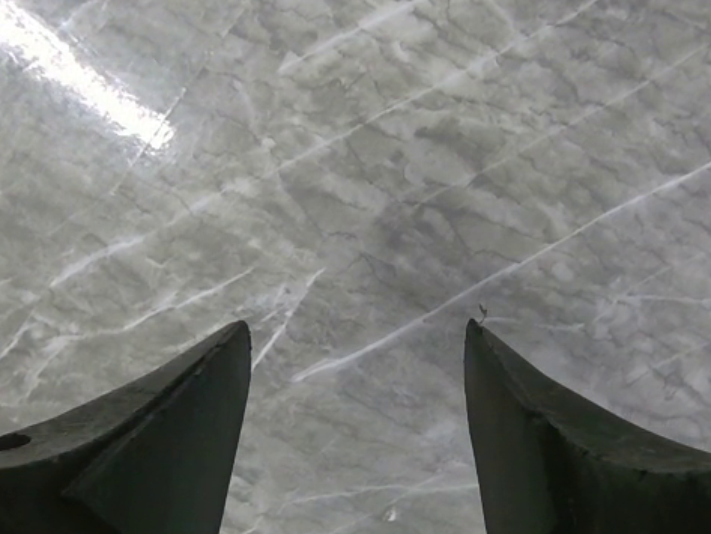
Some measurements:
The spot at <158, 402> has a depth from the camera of 9.5 centimetres.
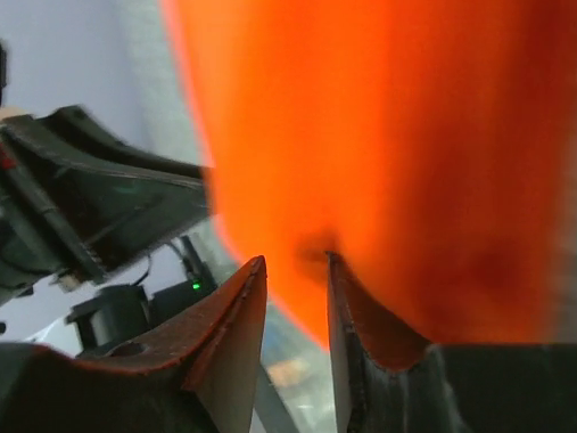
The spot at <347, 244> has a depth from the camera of 13.6 centimetres.
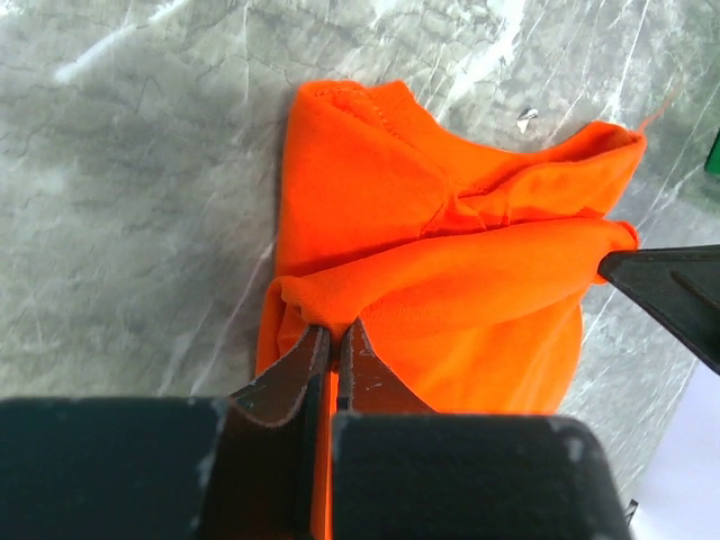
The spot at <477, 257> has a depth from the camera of 18.6 centimetres.
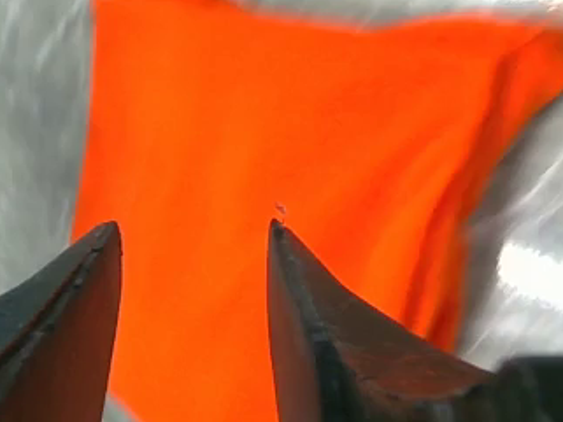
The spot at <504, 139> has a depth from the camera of 21.6 centimetres.
